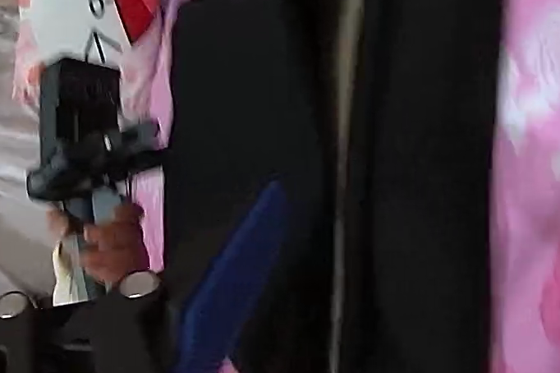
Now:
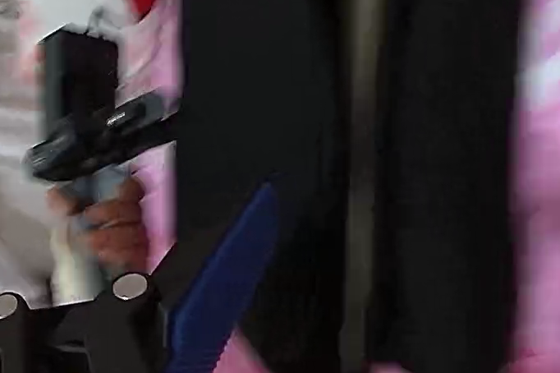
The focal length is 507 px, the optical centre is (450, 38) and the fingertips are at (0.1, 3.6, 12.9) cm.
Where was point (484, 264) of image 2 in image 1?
[464, 287]
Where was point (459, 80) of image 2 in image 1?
[441, 112]
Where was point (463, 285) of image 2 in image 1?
[443, 307]
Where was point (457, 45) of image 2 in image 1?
[439, 81]
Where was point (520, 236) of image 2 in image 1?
[498, 258]
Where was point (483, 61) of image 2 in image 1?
[463, 94]
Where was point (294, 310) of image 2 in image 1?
[278, 331]
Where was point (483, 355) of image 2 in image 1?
[461, 372]
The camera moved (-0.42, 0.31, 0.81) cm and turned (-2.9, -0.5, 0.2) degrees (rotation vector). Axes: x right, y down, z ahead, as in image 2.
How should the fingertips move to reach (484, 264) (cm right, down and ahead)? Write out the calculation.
In image 1: (464, 287)
Lens distortion: too large to triangulate
Estimated depth ≈ 13.6 cm
Right of the camera ≈ 1.0 cm
Down from the camera ≈ 6.6 cm
Offset = (right, down, depth) - fingertips = (1.0, 6.6, 13.6) - (0.1, 3.6, 12.9) = (0.9, 3.0, 0.7) cm
If I closed now, would that point be between the fingertips? no
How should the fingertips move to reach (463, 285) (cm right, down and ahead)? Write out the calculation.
In image 1: (443, 307)
Lens distortion: noticeable, but triangulation still works here
With the camera's turn undone = (443, 307) rotated by (2.9, 0.5, -0.2) degrees = (448, 275)
Shift in x = 448 - 463 = -15 px
Pixels from centre = 448 - 450 = -2 px
Depth = (focal length * move right - pixels from centre * move ahead) / shift = (507 * (-0.42) - (-2) * 0.81) / (-15) = (-212.94 - (-1.62)) / (-15) = -211.32 / (-15) = 14.1 cm
Right of the camera ≈ 0.4 cm
Down from the camera ≈ 7.5 cm
Offset = (right, down, depth) - fingertips = (0.4, 7.5, 14.1) - (0.1, 3.6, 12.9) = (0.3, 3.9, 1.2) cm
If I closed now, would that point be between the fingertips? no
